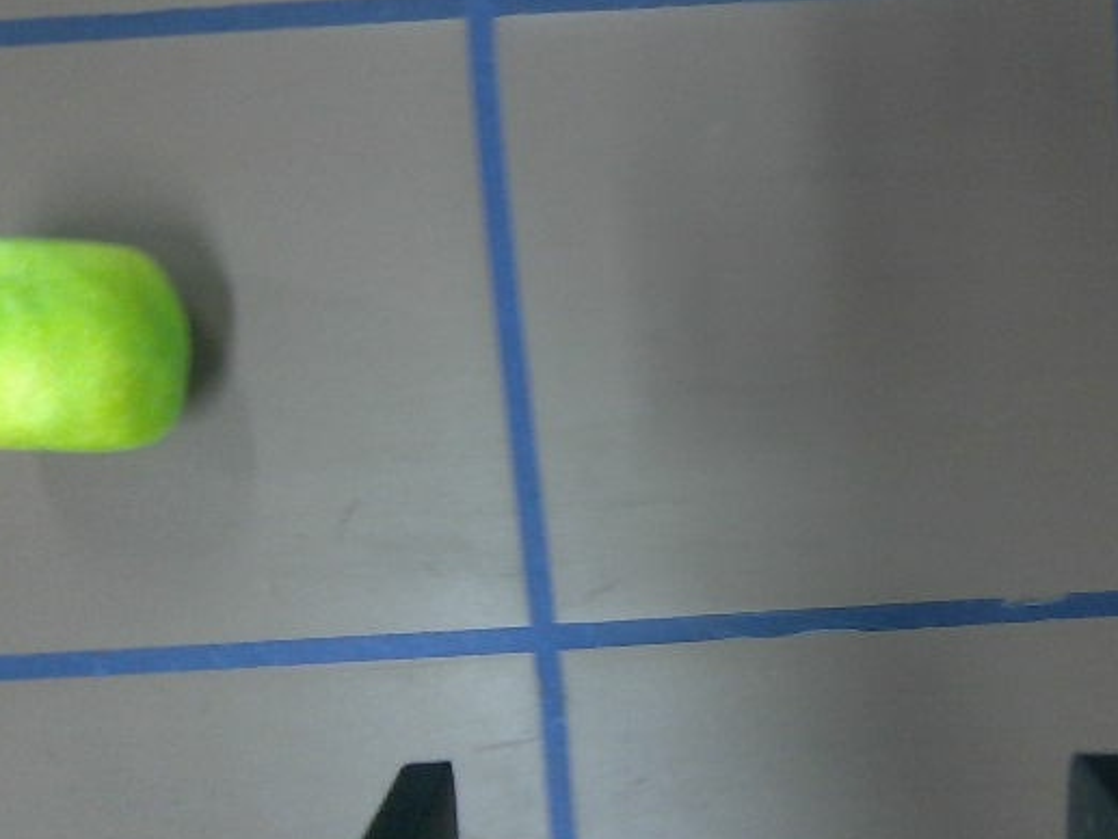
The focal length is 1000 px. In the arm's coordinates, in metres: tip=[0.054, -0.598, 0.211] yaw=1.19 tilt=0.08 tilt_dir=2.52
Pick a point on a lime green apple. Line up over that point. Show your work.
Lime green apple: at (83, 318)
Where the gripper would land: (705, 555)
Offset right in the image ≈ -0.198 m
Offset up in the image ≈ 0.089 m
Image right, in the arm's axes = (cos(yaw), sin(yaw)) = (cos(1.19), sin(1.19)) = (0.372, 0.928)
Image up, in the arm's axes = (-sin(yaw), cos(yaw)) = (-0.928, 0.372)
Move = offset right × image right + offset up × image up = -0.198 × (0.372, 0.928) + 0.089 × (-0.928, 0.372) = (-0.156, -0.151) m
New position = tip + move = (0.054, -0.598) + (-0.156, -0.151) = (-0.102, -0.749) m
Length of the move = √((-0.156)² + (-0.151)²) = 0.217 m
Lined up to begin with (within 0.02 m)? 0.217 ≥ 0.02, so no
